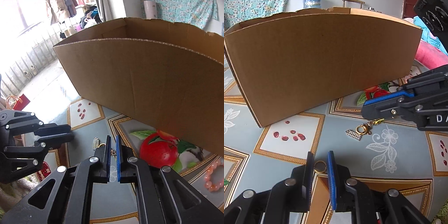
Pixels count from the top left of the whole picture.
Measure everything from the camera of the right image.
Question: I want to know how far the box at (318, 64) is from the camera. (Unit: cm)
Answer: 12.9 centimetres.

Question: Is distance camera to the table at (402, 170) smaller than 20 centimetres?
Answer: Yes.

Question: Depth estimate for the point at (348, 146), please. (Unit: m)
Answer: 0.137 metres.

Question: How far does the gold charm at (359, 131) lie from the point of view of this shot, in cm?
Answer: 15.2 centimetres.

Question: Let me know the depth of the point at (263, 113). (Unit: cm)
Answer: 13.1 centimetres.

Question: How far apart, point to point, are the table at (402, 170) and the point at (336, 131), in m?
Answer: 0.085 metres.

